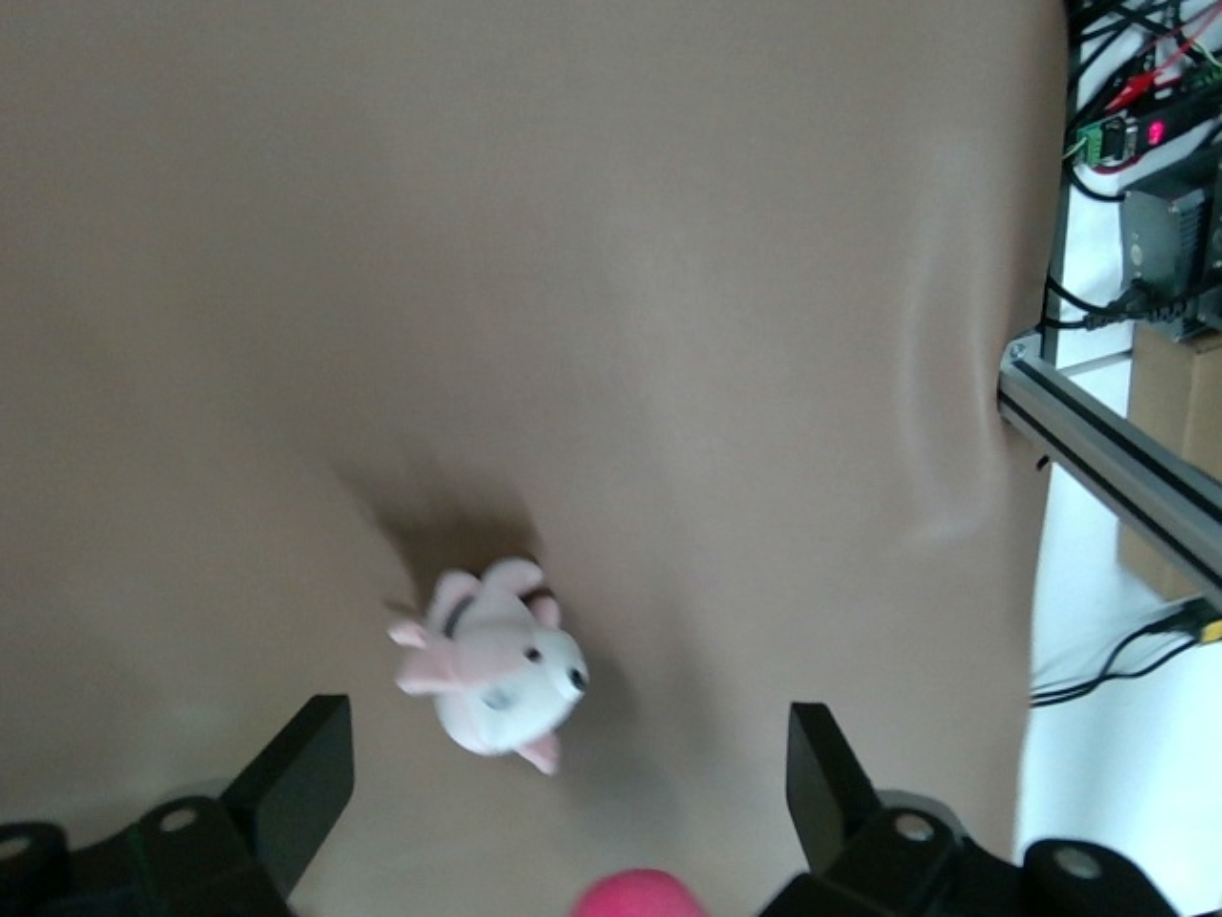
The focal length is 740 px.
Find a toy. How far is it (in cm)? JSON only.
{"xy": [503, 673], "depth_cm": 55.6}
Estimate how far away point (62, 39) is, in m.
0.41
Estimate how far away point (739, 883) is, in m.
1.00
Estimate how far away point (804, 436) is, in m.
0.61
